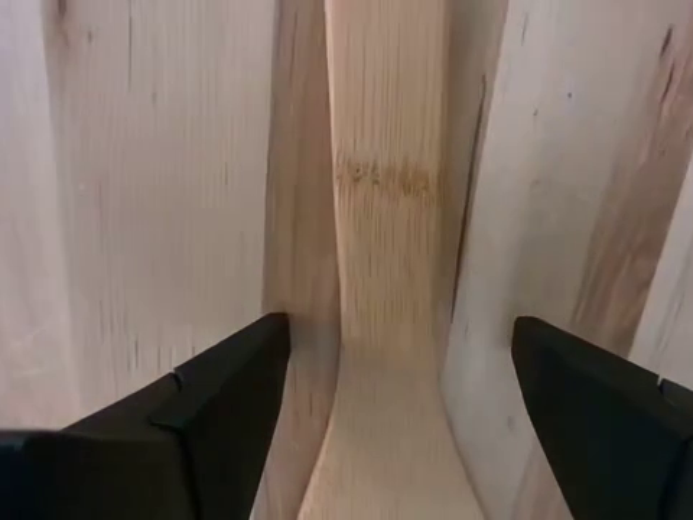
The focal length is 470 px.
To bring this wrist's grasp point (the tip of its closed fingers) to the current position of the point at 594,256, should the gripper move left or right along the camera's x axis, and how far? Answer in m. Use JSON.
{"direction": "right", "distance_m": 0.042}

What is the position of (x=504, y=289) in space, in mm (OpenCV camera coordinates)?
(36, 7, 105)

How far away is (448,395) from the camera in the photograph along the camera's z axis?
113mm

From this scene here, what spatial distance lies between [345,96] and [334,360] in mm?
59

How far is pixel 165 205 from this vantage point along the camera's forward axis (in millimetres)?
100

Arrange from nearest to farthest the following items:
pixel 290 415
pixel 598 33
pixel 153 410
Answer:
pixel 153 410 < pixel 598 33 < pixel 290 415

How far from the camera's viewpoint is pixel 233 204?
10.0 cm

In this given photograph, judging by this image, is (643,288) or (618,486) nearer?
(618,486)

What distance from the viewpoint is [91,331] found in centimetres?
10.9

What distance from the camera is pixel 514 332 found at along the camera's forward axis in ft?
0.34

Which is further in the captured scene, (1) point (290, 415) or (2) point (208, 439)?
(1) point (290, 415)

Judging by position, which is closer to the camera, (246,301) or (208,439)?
(208,439)

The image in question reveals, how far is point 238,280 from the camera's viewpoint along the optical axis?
105mm

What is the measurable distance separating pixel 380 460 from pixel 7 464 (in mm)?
93

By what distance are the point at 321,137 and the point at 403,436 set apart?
0.07 metres

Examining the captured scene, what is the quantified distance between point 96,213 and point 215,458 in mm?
61

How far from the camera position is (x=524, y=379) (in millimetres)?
100

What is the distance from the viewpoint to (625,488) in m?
0.07

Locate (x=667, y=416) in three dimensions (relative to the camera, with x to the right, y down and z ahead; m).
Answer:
(0.043, 0.021, 0.061)

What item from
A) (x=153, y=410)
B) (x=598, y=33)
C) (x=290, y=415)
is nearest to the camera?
(x=153, y=410)

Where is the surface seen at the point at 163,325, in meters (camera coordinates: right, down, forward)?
(-0.042, 0.015, 0.109)

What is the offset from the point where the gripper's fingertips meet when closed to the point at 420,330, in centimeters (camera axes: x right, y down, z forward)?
(0.4, -0.4, -0.2)

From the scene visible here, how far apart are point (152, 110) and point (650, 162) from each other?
10.3 cm

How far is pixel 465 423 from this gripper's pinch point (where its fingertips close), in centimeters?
2.7

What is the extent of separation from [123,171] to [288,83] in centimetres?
3.9

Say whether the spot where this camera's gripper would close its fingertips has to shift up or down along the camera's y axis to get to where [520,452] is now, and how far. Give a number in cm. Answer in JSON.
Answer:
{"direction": "down", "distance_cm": 2.9}

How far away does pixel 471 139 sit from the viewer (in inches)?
3.75
